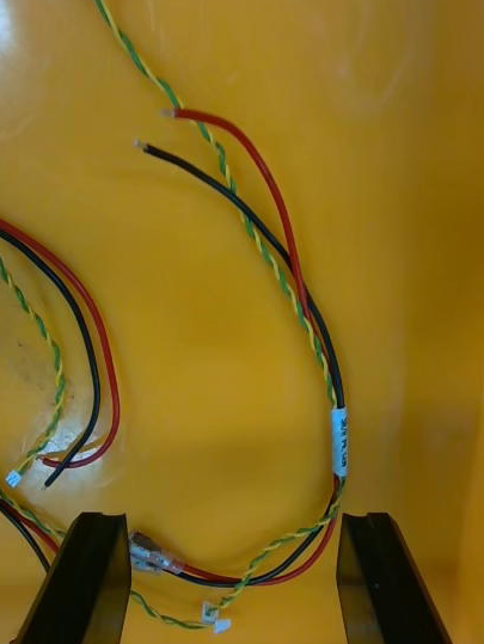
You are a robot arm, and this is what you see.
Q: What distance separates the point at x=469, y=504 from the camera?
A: 155 millimetres
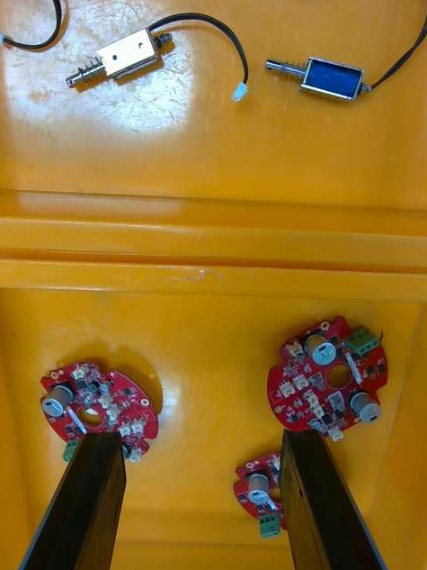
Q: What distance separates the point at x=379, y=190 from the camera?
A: 222 millimetres
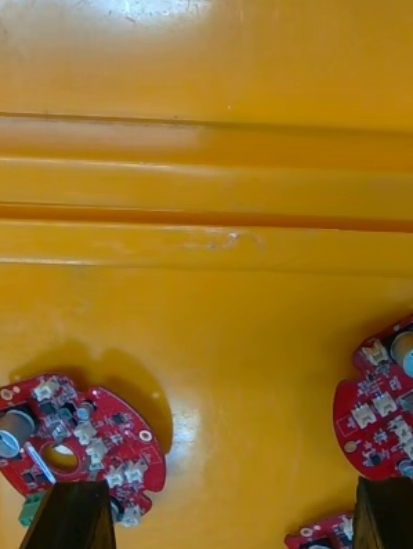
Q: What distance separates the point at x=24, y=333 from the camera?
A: 262 millimetres
